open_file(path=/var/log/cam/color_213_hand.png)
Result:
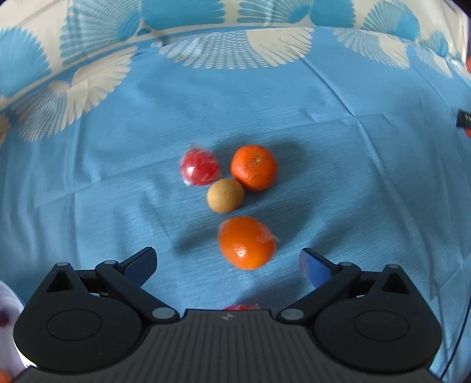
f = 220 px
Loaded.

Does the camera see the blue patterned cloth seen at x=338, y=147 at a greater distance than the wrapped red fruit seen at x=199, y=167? yes
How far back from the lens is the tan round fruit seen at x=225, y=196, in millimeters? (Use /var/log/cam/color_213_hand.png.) 159 mm
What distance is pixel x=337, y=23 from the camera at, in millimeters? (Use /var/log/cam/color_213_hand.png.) 307 mm
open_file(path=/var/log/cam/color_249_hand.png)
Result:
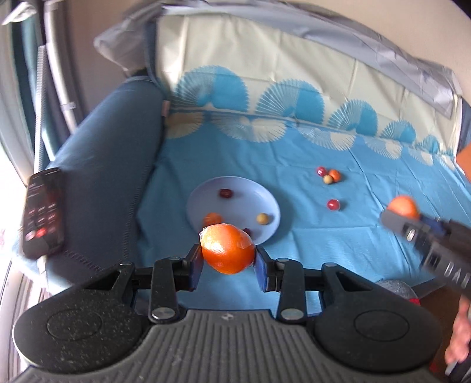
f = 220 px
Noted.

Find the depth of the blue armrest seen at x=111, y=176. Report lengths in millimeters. 365 mm
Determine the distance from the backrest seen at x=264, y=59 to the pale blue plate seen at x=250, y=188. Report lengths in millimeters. 463 mm
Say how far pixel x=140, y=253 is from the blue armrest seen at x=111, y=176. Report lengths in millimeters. 154 mm
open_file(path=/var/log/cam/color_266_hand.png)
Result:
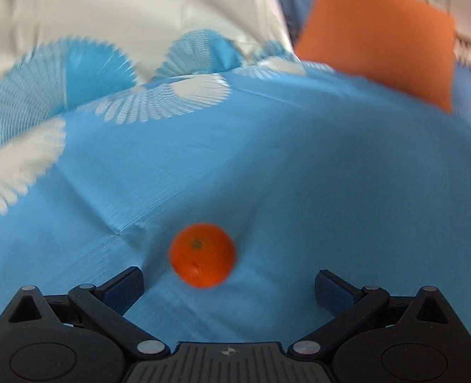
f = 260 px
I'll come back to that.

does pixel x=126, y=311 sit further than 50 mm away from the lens yes
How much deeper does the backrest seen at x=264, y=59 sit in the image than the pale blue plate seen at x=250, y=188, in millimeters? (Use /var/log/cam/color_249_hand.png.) 100 mm
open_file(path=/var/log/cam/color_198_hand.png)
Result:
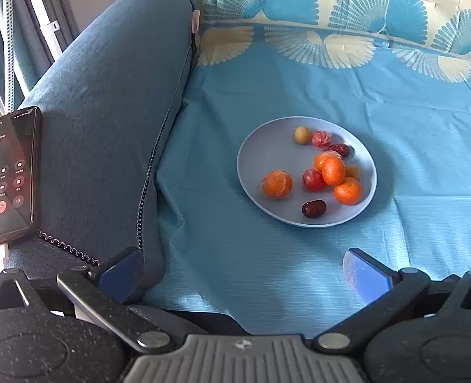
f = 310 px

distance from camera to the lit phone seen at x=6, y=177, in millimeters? 232 mm
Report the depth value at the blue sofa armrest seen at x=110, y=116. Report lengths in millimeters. 334 mm
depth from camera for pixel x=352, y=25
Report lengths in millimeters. 624 mm
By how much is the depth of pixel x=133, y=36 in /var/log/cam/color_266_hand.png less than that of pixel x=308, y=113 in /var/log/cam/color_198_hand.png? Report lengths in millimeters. 166 mm
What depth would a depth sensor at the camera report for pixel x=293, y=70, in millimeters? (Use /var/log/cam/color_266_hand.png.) 543 mm
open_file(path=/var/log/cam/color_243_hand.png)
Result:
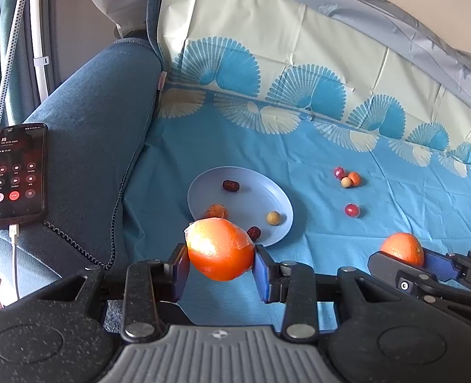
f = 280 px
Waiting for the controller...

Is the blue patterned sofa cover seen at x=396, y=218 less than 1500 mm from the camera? yes
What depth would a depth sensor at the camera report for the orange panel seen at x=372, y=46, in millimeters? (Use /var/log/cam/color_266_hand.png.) 655 mm
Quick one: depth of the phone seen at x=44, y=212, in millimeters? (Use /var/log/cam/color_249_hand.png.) 237 mm
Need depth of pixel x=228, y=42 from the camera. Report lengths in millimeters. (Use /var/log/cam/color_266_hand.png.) 522 mm
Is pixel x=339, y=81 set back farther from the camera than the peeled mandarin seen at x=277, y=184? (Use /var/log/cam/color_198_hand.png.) yes
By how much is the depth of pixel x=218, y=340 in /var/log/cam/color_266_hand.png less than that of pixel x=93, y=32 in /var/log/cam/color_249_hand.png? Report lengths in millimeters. 506 mm
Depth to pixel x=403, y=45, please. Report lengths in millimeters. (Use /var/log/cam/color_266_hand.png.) 607 mm
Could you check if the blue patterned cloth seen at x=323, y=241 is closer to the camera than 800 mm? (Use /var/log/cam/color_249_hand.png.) yes
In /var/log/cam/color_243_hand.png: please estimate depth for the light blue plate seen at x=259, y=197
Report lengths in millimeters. 557 mm
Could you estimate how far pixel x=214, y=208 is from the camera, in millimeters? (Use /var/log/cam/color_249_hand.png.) 493 mm
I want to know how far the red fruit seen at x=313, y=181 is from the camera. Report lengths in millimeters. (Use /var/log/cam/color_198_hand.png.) 403 mm
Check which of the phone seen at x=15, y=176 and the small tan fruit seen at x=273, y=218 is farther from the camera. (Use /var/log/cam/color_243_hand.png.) the small tan fruit
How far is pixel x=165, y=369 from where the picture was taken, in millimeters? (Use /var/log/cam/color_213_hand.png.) 37 mm
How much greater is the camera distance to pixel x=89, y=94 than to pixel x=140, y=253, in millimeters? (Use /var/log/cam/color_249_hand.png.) 448 mm
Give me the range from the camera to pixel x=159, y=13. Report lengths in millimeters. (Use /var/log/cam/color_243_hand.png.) 636 mm
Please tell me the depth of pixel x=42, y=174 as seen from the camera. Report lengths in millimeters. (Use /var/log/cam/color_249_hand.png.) 275 mm
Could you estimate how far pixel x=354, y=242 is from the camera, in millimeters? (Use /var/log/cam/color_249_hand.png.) 458 mm
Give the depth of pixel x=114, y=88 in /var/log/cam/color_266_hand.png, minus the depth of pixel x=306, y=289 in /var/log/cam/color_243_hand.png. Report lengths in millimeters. 268 mm
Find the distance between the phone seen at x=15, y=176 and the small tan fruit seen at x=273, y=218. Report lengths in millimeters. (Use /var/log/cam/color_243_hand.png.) 419 mm
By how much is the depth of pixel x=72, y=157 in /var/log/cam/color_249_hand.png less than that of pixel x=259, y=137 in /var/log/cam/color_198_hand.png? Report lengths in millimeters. 128 mm
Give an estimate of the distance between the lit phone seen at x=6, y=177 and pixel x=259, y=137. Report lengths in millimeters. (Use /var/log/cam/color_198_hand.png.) 349 mm
